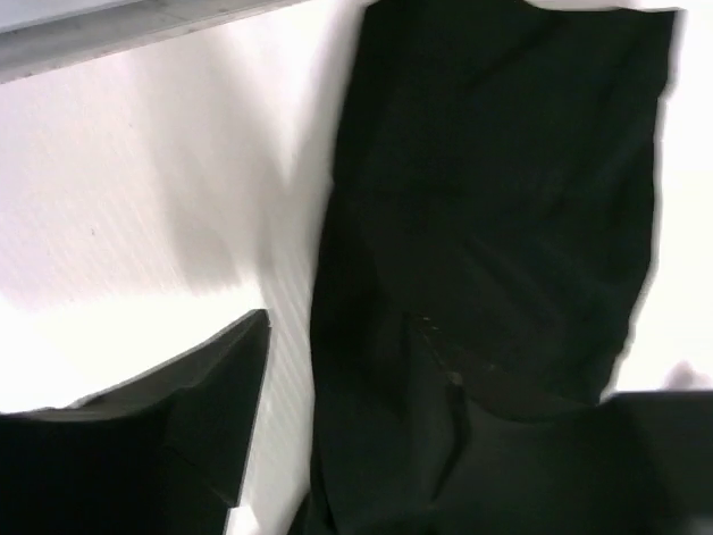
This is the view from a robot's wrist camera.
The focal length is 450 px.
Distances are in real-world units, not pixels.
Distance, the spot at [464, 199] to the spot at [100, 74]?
13.2 cm
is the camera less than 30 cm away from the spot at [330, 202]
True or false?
true
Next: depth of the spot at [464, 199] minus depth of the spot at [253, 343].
6.1 cm
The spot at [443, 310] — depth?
19.7 cm
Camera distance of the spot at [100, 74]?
12.6 cm
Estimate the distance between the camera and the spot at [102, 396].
7.7 cm
